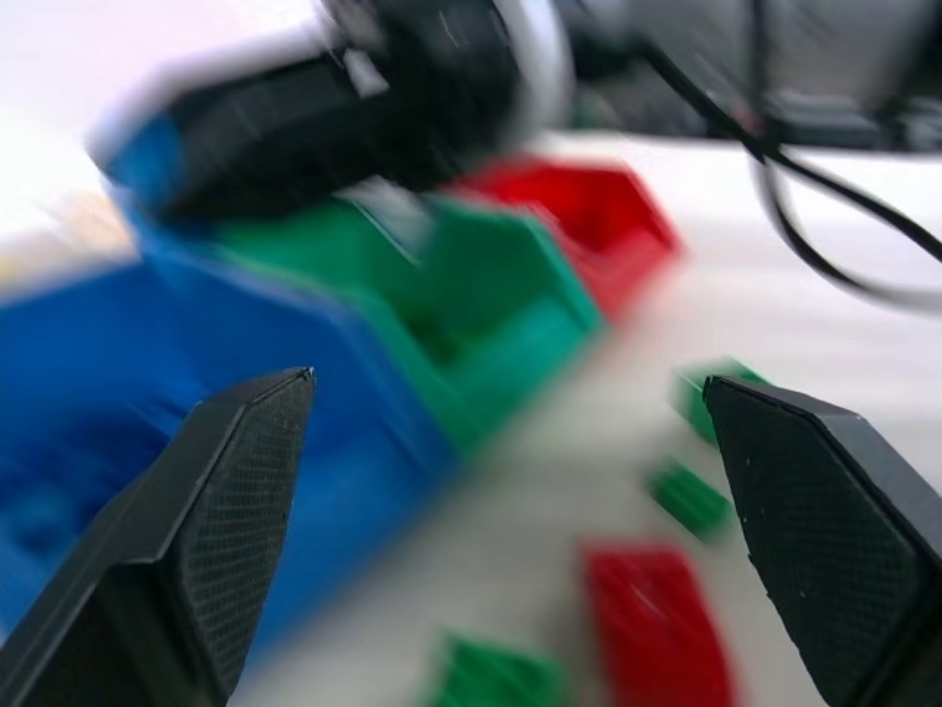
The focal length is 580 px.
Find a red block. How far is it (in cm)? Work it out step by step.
Location: (663, 654)
Edges: (598, 639), (709, 617)
Size in pixels = √((709 - 598)² + (639 - 617)²) = 113 px
Real size ≈ 3.0 cm
Depth = focal length × real size / size in pixels = 580 × 3.0 / 113 = 15.4 cm
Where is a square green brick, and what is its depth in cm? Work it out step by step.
Location: (486, 676)
Edges: (445, 670), (562, 670)
Size in pixels = 562 - 445 = 117 px
Real size ≈ 2.9 cm
Depth = focal length × real size / size in pixels = 580 × 2.9 / 117 = 14.4 cm
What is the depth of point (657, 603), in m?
0.159
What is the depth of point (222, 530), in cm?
6.5
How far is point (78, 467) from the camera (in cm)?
23.2
